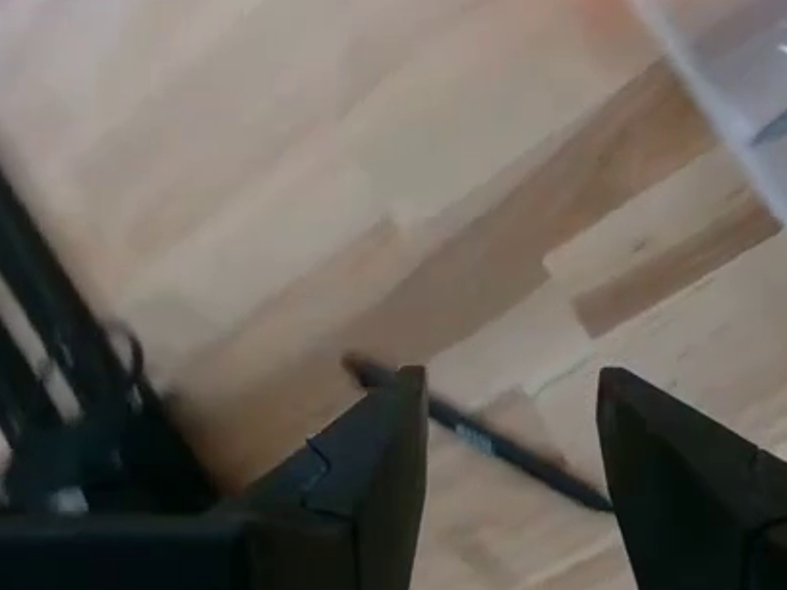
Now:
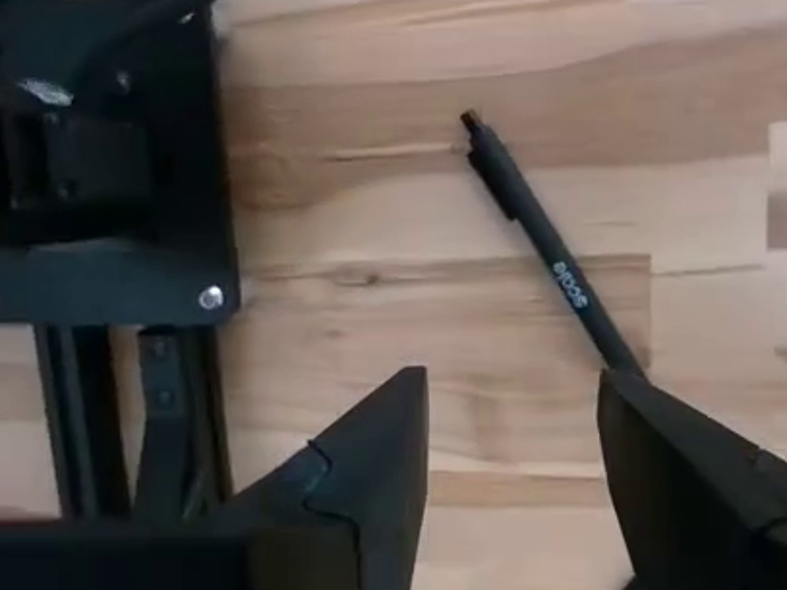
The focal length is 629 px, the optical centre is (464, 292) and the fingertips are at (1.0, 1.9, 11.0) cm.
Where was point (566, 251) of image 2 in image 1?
[460, 415]
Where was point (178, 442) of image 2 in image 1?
out of view
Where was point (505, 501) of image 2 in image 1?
out of view
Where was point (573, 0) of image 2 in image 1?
[369, 253]
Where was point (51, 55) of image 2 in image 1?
[63, 464]
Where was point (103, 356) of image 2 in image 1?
out of view
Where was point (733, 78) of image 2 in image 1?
[500, 242]
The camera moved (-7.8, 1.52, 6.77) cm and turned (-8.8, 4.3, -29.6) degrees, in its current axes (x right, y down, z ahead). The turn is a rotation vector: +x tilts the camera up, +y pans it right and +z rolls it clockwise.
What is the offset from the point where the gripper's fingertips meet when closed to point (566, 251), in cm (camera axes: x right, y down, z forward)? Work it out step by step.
In image 1: (460, 415)
Lens distortion: small
Corrected for the turn = (460, 415) rotated by (8.8, -4.3, 29.6) degrees = (380, 292)
Disparity in x = 380 - 566 = -186 px
Pixels from centre = 380 - 464 = -84 px
Depth = (focal length * move right - pixels from centre * move ahead) / disparity = (629 * (-7.8) - (-84) * 6.77) / (-186) = (-4906.2 - (-568.68)) / (-186) = -4337.52 / (-186) = 23.3 cm
Right of the camera = (x - centre x) * depth / focal length = (566 - 464) * 23.3 / 629 = 3.8 cm
Down from the camera = (y - centre y) * depth / focal length = (251 - 292) * 23.3 / 629 = -1.5 cm
Offset = (right, down, depth) - fingertips = (3.8, -1.5, 23.3) - (1.0, 1.9, 11.0) = (2.8, -3.4, 12.3) cm
Between the fingers? no
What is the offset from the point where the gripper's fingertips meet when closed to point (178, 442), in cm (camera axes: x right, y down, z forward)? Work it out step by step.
In image 1: out of view, so can't triangulate
Estimated depth: about 26.1 cm
Right of the camera: about -12.0 cm
Down from the camera: about 6.3 cm
Offset = (right, down, depth) - fingertips = (-12.0, 6.3, 26.1) - (1.0, 1.9, 11.0) = (-13.0, 4.4, 15.1) cm
Between the fingers? no
